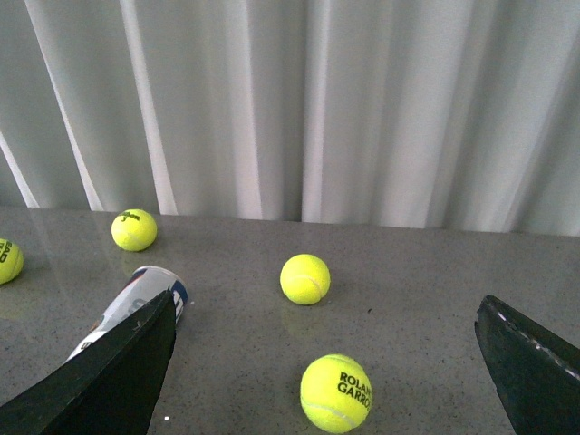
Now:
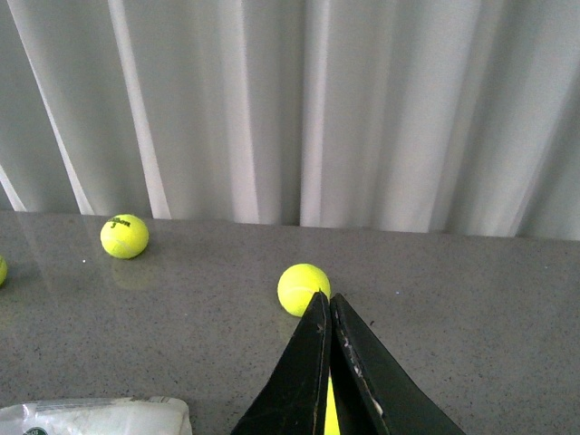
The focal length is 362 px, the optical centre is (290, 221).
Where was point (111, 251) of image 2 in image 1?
[121, 244]
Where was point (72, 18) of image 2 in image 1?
[87, 23]
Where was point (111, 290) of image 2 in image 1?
[122, 280]
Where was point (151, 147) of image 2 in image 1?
[160, 145]
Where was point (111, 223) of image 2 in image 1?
[122, 217]
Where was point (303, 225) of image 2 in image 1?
[304, 220]
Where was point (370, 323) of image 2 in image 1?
[368, 311]
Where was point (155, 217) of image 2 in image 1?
[162, 213]
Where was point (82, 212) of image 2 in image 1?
[93, 208]
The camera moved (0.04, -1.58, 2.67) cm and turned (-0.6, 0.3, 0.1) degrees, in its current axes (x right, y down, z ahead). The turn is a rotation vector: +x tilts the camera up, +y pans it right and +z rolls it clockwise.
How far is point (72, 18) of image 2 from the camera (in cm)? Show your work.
In image 1: (87, 23)
Lens distortion: small
With the camera's turn undone = (87, 23) rotated by (0.6, -0.3, -0.1) degrees = (83, 18)
Disparity in x = 83 − 72 = 11 px
Pixels from centre = 83 − 290 = -207 px
Depth = (focal length × move right − pixels from centre × move ahead) / disparity = (362 × 0.04 − (-207) × 2.67) / 11 = (14.48 − (-552.69)) / 11 = 567.17 / 11 = 51.6 cm
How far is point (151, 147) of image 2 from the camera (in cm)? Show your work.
In image 1: (160, 145)
Lens distortion: small
With the camera's turn undone = (160, 145) rotated by (0.6, -0.3, -0.1) degrees = (157, 141)
Disparity in x = 157 − 151 = 6 px, too small to triangulate
Estimated depth ≈ 60.0 cm
